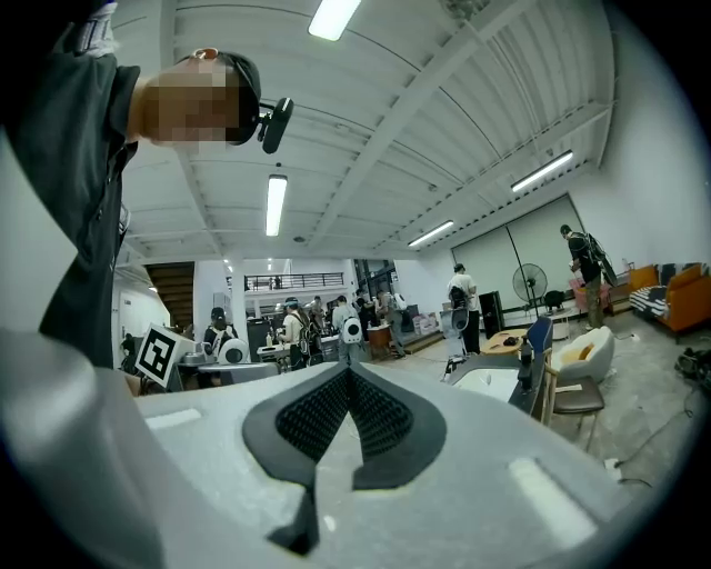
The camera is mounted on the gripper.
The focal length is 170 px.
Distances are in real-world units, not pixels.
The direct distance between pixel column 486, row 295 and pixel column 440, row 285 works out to 1.69 m.
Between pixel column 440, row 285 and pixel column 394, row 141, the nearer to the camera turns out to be pixel column 394, row 141.
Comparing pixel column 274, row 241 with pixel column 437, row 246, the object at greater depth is pixel column 437, row 246.
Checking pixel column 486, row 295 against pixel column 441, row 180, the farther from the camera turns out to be pixel column 486, row 295.
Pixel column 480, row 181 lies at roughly 2.14 m from the camera.
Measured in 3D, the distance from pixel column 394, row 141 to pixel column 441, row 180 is 1.19 m.
